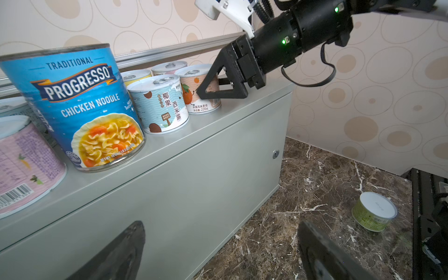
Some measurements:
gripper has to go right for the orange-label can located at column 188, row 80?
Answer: no
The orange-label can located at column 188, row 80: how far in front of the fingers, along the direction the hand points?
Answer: The orange-label can located at column 188, row 80 is 19.6 cm ahead.
